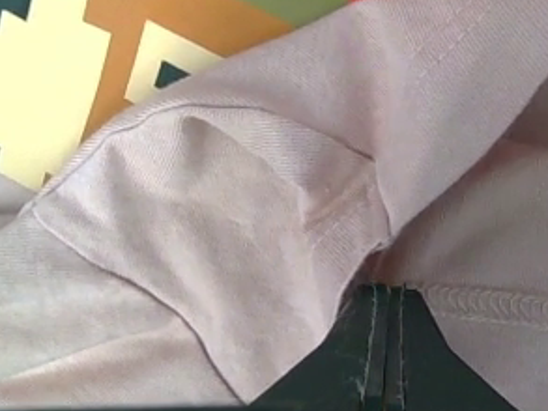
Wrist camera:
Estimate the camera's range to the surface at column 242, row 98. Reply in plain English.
162mm or so.
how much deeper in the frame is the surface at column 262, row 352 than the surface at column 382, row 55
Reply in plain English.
30mm.
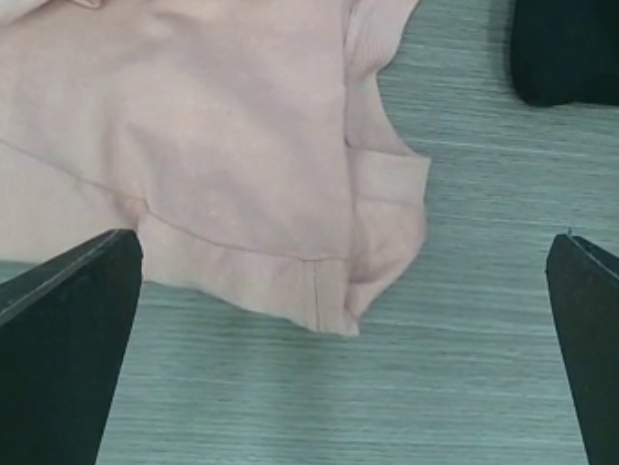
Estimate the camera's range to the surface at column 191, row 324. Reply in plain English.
322mm or so.
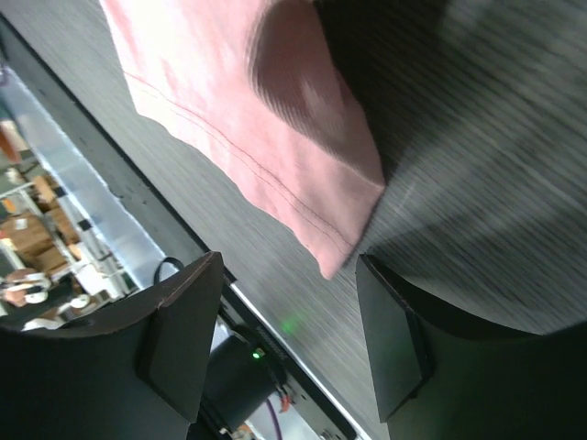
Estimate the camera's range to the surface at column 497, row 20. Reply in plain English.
75mm or so.
